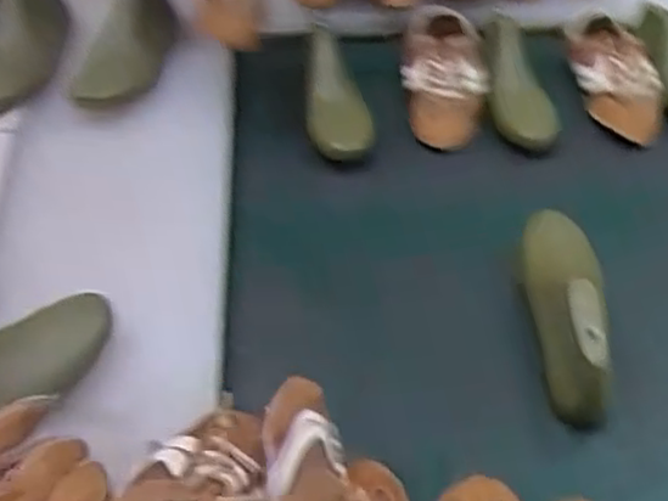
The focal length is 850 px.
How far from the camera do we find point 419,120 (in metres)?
1.117

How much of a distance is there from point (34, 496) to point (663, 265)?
0.709 metres

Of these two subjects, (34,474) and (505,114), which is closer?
(34,474)

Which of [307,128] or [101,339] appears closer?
[101,339]

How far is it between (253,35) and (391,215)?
12.48 inches

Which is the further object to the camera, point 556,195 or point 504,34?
point 504,34

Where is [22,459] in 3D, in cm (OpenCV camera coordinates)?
(-21.1, 14.2, 62.1)

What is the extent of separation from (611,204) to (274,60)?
47.9 centimetres

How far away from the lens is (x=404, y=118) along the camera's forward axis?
114.6 cm

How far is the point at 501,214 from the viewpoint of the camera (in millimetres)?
1037

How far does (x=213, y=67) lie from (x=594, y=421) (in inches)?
25.33

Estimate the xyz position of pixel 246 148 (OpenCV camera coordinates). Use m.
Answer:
(-0.111, -0.131, 1.119)

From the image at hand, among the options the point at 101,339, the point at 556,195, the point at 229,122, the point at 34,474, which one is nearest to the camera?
the point at 34,474

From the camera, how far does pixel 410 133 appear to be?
1148mm

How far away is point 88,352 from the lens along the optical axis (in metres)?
0.754

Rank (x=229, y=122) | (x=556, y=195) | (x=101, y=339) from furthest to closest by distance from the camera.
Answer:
(x=229, y=122), (x=556, y=195), (x=101, y=339)

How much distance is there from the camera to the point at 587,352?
0.757 meters

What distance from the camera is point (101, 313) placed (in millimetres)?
778

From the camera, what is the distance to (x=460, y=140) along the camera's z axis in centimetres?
110.4

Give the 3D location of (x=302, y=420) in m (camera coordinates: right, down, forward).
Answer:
(-0.021, 0.116, 0.594)

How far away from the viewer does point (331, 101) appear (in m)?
1.037

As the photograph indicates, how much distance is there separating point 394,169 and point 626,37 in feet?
1.350

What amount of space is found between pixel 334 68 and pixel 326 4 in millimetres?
172
